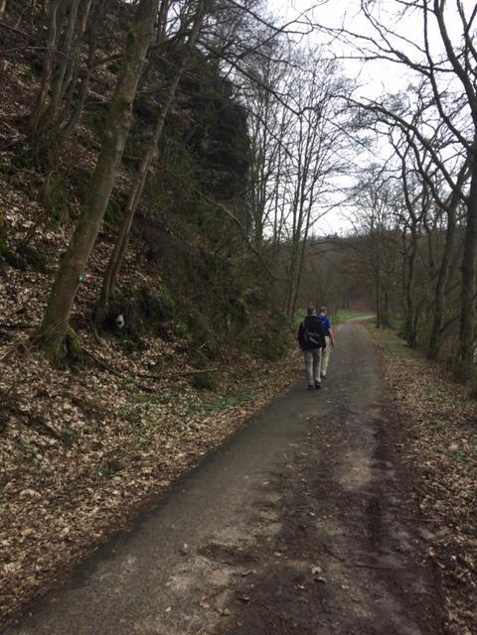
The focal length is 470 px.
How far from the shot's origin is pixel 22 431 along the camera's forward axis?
19.9ft

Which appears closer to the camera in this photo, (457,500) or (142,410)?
(457,500)

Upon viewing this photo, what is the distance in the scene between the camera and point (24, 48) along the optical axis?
29.5 feet

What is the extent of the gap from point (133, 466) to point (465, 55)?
45.0ft

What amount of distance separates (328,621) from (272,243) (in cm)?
2531

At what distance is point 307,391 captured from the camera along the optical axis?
11828 millimetres

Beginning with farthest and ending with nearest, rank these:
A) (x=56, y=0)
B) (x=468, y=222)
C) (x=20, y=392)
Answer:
(x=468, y=222) → (x=56, y=0) → (x=20, y=392)

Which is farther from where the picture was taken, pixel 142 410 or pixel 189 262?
pixel 189 262

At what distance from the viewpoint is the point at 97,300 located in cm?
1044

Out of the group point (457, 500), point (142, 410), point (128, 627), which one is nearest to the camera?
point (128, 627)

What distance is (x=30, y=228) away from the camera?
377 inches

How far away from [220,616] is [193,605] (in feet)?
0.77

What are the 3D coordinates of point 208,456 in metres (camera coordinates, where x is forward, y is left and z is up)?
(6.86, 0.44, -2.03)

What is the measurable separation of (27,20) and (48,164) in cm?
665

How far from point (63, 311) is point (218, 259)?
9.72 meters

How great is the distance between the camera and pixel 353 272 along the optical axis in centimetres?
5825

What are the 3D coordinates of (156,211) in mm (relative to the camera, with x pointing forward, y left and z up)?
(15094, 2626, 3390)

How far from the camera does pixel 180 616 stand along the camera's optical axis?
331 centimetres

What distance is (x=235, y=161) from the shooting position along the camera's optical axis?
2138cm

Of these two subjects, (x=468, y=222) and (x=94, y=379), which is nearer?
(x=94, y=379)

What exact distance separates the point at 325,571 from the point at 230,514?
1.33m

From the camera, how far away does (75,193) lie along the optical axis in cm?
1231

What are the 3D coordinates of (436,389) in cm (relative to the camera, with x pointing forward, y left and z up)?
(1248, -525, -191)
